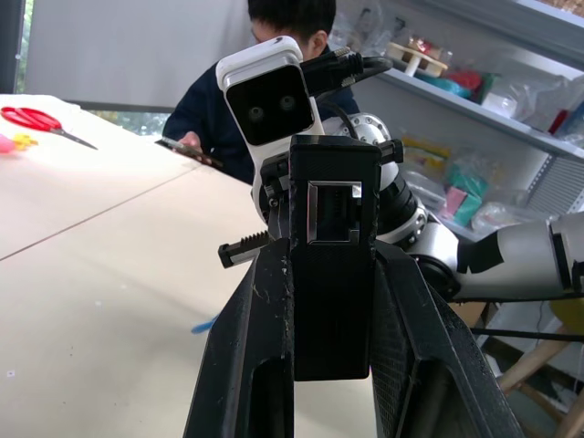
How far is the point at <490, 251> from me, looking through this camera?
~30.7 cm
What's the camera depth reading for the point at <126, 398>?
~26.3 cm
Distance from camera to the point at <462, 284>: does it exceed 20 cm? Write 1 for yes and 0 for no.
1
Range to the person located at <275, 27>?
~87.4 cm
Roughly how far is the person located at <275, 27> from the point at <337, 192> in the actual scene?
~91.3 cm
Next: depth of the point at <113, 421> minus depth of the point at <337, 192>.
~15.6 cm
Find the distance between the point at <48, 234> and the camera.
~39.0 cm
